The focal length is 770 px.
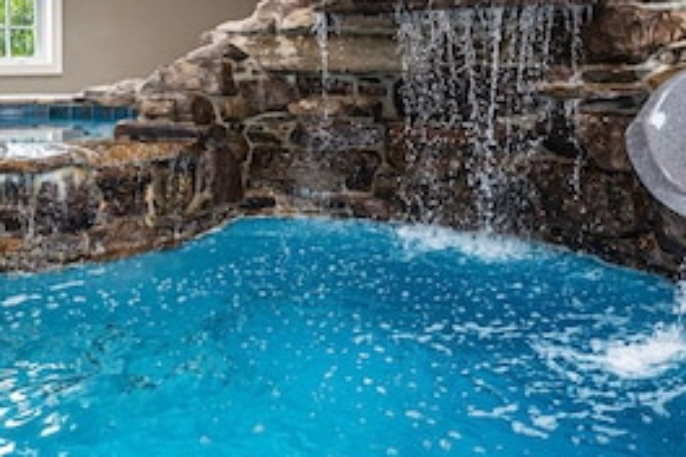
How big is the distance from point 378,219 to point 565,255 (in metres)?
1.05

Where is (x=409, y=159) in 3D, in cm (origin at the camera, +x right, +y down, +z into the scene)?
(33, -36, 388)

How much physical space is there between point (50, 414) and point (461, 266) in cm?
171

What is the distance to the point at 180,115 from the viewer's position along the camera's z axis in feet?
12.4

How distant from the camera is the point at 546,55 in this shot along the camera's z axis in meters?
3.51

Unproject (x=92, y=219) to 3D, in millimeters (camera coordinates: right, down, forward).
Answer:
(-1013, -49, 3164)

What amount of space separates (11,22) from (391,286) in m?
4.90

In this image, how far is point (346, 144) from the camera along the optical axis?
4.00 m

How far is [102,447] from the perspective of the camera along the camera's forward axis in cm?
177

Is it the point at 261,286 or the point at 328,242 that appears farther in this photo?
the point at 328,242

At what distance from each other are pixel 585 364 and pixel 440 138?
1782 millimetres

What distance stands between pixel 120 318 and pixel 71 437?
0.77 meters

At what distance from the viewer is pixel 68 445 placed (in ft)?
5.84

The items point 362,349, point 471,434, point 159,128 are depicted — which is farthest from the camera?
point 159,128

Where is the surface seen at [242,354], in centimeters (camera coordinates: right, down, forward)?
(-28, 34, 227)

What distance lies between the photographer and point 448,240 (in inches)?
141

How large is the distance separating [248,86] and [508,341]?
7.32 ft

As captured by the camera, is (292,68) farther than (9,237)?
Yes

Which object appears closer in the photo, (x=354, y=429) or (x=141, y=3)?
(x=354, y=429)

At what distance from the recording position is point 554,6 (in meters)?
3.27

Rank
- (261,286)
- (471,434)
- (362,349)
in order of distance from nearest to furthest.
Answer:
1. (471,434)
2. (362,349)
3. (261,286)

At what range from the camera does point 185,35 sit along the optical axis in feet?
24.1

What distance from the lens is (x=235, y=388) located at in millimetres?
2058
